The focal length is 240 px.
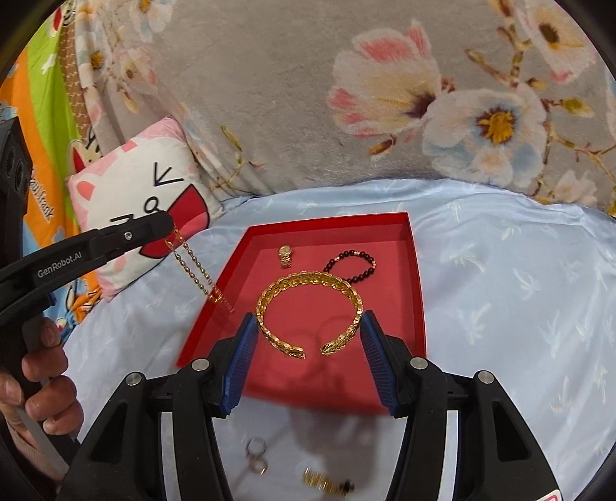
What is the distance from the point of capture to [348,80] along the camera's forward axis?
268 millimetres

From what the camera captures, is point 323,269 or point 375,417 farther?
point 323,269

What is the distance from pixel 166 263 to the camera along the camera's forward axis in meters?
0.455

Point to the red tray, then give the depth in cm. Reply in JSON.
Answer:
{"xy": [418, 293], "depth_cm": 21.2}

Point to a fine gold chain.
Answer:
(198, 269)

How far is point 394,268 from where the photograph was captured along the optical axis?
0.294m

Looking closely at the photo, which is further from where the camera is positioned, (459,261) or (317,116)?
(317,116)

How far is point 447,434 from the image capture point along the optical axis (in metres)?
0.140

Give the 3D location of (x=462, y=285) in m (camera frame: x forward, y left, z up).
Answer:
(0.239, -0.181, -0.031)

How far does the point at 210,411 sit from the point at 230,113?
466 millimetres

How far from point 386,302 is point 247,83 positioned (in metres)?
0.399

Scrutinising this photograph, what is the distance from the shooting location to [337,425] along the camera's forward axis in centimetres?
17.8

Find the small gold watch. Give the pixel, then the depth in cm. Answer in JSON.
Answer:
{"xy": [285, 255], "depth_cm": 34.9}

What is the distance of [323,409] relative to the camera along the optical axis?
0.194 meters

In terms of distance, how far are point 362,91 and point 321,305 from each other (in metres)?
0.305

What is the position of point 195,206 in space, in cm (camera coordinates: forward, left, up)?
(47.3, 24.9, 11.5)

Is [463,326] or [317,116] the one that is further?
[317,116]

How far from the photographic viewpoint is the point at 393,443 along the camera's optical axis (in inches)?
5.96

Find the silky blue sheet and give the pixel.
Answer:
(519,289)

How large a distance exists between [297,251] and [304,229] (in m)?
0.037

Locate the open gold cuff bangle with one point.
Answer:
[310,308]

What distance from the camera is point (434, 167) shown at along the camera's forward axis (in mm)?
340
